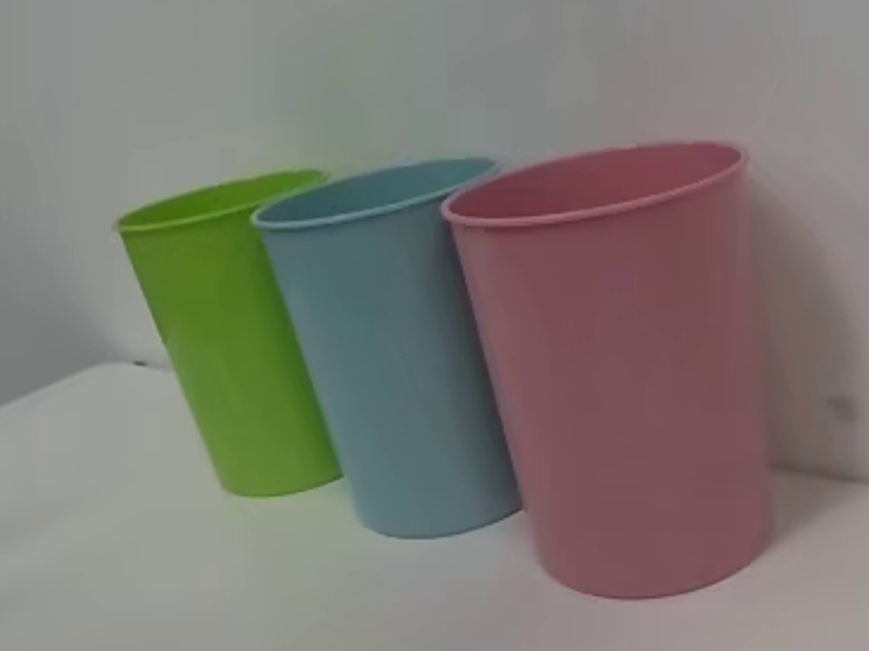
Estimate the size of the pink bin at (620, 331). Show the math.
Real span ≈ 26.2 cm
Edge pixels: (590, 153), (642, 594)
Span in pixels = √((642 − 590)² + (594 − 153)²) = 444 px
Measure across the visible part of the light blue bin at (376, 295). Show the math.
Real span ≈ 26.2 cm
Edge pixels: (373, 171), (399, 536)
Span in pixels = √((399 − 373)² + (536 − 171)²) = 366 px
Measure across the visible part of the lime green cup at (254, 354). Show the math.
Real span ≈ 26.3 cm
Edge pixels: (217, 187), (285, 493)
Span in pixels = √((285 − 217)² + (493 − 187)²) = 313 px
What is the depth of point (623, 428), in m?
0.483
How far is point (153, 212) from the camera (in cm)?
74.1
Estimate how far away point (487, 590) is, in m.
0.566
